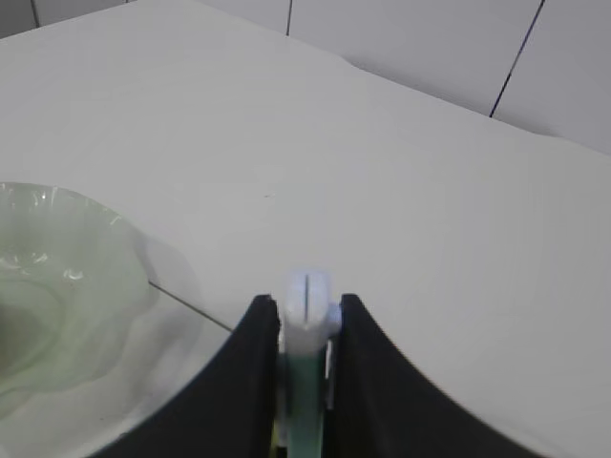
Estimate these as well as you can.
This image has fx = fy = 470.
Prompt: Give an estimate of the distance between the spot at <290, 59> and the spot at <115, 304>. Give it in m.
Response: 0.594 m

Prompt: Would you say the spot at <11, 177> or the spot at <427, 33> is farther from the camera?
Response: The spot at <427, 33>

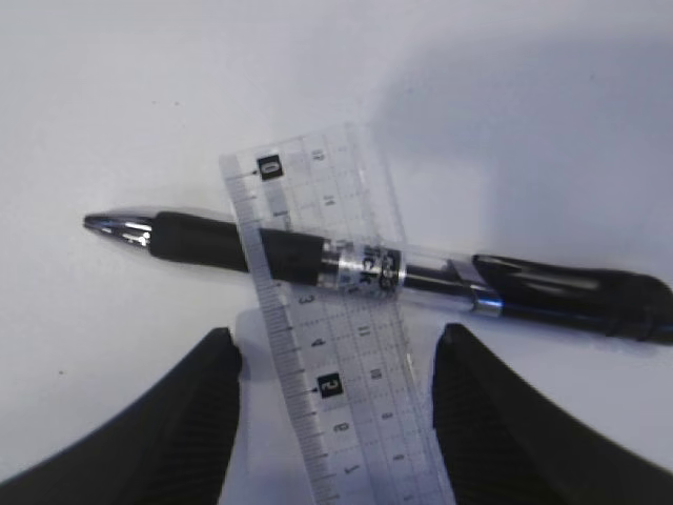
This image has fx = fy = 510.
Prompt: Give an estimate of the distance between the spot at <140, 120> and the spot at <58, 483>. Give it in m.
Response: 0.085 m

